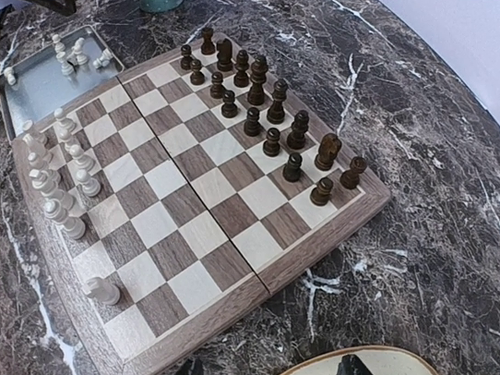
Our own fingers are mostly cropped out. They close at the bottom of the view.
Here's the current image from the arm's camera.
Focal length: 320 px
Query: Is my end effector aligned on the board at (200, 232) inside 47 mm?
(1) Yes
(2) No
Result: (2)
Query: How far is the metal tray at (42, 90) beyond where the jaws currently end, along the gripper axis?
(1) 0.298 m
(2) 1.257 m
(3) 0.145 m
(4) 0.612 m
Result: (1)
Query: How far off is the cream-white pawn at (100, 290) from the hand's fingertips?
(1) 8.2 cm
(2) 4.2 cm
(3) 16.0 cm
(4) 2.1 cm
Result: (3)
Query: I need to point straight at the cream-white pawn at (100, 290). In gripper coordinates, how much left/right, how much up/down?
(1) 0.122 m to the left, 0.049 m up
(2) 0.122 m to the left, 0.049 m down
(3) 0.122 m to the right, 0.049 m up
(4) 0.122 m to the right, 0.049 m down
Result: (2)
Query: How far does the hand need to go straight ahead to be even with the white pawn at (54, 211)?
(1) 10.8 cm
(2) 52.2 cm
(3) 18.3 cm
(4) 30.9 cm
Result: (1)
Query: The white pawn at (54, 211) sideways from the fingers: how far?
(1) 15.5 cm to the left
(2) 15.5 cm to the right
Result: (1)
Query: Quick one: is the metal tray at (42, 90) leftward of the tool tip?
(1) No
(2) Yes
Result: (2)
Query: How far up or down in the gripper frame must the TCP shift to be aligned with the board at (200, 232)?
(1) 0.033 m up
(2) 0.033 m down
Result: (2)
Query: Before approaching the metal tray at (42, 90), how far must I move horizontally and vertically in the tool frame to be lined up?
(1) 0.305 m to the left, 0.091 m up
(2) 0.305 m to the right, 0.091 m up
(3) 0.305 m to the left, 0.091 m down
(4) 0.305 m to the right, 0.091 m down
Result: (1)
